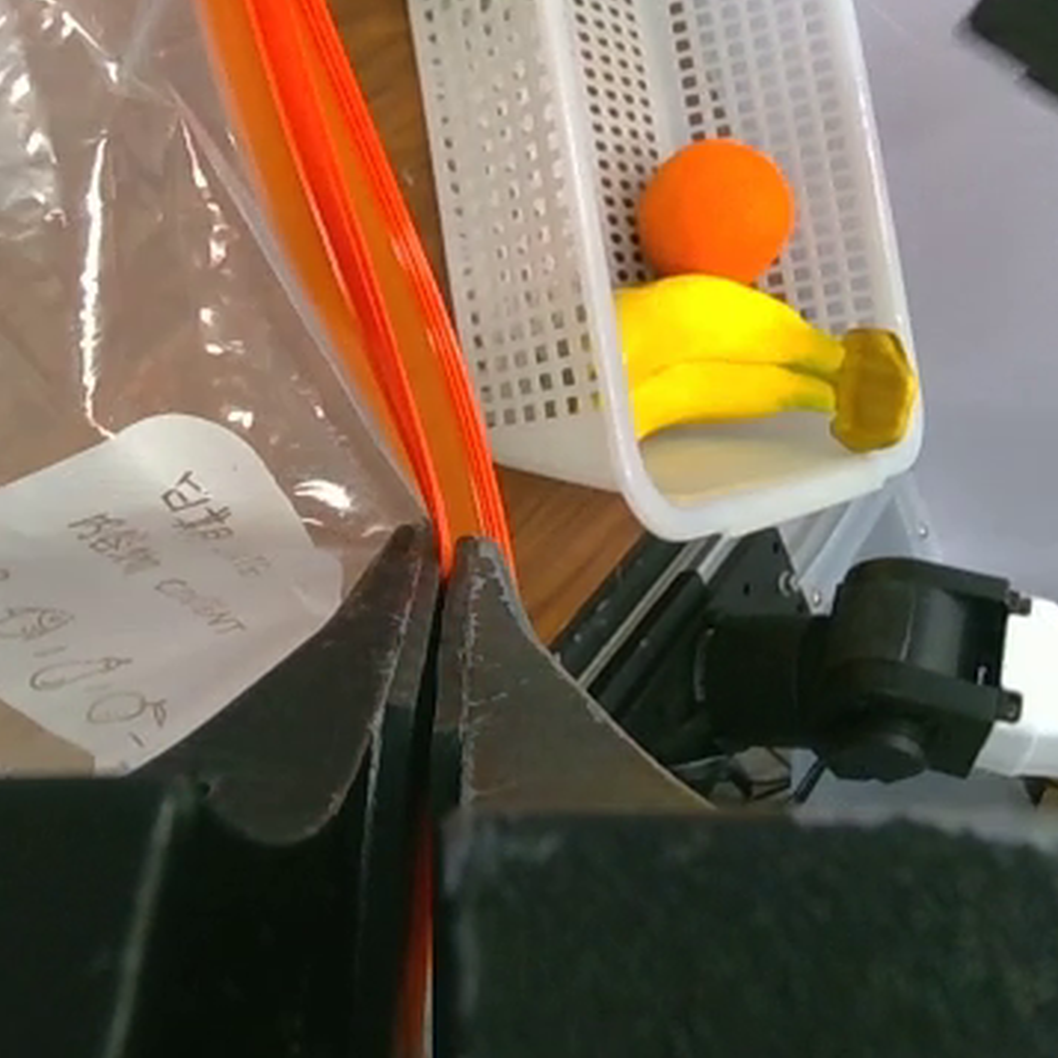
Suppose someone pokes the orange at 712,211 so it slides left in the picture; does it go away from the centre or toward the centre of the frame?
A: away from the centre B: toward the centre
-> B
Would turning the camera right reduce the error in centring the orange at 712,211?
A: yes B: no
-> A
